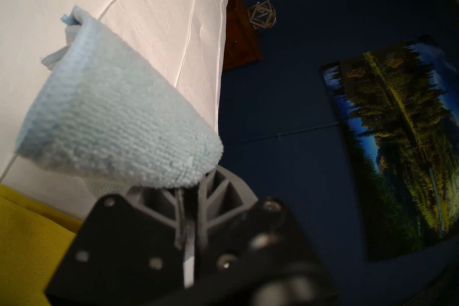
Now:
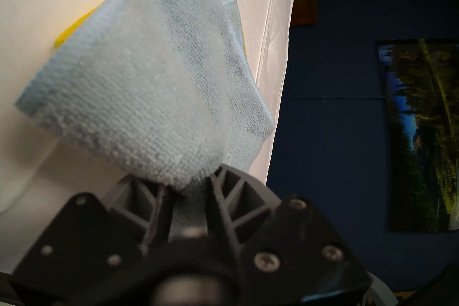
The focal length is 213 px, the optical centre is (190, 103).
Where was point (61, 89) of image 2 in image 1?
moved
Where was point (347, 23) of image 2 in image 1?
[288, 54]
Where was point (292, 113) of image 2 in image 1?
[253, 155]
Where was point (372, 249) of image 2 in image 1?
[355, 283]
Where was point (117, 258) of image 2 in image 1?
on the gripper
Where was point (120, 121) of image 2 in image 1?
moved
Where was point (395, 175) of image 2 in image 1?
[365, 203]
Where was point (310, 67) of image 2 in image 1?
[261, 105]
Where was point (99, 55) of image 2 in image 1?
moved
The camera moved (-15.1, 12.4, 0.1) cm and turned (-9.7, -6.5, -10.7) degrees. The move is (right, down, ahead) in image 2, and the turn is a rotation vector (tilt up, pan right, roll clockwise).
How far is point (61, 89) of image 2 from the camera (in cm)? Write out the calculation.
In image 1: it moved, so can't triangulate
Estimated depth ≈ 6.9 cm
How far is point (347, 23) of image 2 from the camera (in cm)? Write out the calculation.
In image 1: (288, 54)
Lens distortion: too large to triangulate
Estimated depth ≈ 145.7 cm
